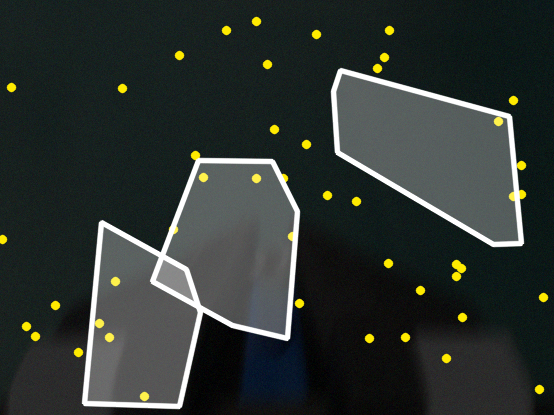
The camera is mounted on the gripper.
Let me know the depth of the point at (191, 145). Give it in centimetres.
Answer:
29.7
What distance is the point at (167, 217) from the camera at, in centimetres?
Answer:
27.2
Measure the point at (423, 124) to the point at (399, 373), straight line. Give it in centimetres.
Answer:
27.2
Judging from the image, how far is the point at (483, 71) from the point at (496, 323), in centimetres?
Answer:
17.0
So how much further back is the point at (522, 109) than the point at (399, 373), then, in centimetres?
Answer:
26.8
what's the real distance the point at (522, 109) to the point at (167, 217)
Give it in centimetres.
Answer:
22.1
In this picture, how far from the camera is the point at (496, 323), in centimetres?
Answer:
26.0
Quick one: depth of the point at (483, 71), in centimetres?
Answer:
35.2
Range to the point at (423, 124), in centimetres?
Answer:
32.2
